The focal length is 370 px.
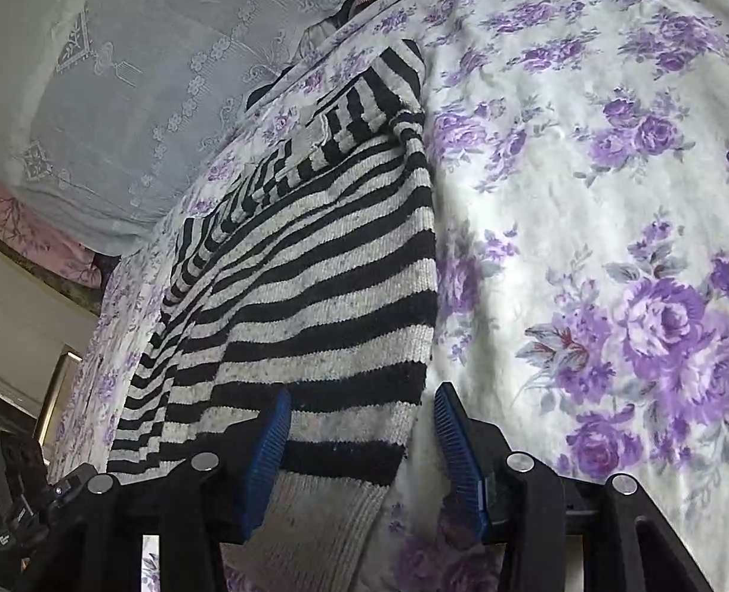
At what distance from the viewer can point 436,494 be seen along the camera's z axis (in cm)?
10.0

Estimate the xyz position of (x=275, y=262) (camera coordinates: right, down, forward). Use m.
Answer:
(-0.059, -0.023, 0.240)

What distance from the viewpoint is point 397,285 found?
0.15 meters

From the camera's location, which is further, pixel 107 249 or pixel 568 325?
pixel 107 249

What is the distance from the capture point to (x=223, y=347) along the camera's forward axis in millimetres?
217

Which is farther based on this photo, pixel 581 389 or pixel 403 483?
pixel 403 483

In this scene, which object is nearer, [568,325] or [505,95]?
[568,325]

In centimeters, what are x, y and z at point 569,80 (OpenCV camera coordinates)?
(10.6, -11.2, 14.5)

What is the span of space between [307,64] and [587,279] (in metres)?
0.60

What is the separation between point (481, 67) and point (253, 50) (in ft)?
2.13

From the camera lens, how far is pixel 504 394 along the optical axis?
102 millimetres

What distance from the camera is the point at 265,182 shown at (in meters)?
0.33

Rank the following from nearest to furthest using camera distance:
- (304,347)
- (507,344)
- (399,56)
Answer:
1. (507,344)
2. (304,347)
3. (399,56)

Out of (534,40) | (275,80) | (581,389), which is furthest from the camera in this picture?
(275,80)

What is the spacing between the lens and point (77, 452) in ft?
1.78

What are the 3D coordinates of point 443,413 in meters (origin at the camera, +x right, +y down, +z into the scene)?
(0.024, 0.035, 0.105)

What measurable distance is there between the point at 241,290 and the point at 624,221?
23.1cm

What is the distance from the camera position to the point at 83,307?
1.54 meters

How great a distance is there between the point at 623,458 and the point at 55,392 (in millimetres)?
2028

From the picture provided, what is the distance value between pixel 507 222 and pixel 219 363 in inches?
7.02

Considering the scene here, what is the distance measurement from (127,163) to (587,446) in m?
1.12

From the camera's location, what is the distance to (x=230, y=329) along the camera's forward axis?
8.66 inches

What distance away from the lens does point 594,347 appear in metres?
0.09
